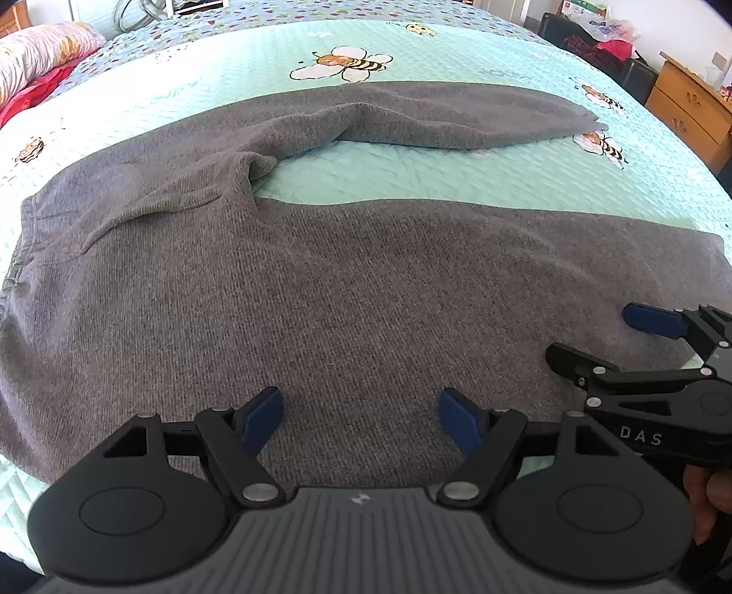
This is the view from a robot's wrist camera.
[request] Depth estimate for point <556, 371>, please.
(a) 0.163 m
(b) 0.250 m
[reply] a
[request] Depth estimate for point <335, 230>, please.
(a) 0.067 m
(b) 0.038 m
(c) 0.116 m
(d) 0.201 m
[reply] d
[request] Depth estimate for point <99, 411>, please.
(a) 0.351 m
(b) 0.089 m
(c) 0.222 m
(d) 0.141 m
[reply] d
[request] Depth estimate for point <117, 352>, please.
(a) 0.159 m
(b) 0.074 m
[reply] a
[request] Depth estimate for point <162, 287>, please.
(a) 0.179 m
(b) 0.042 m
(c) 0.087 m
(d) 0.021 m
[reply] a
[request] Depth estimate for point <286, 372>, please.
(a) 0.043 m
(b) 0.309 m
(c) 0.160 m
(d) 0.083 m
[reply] c
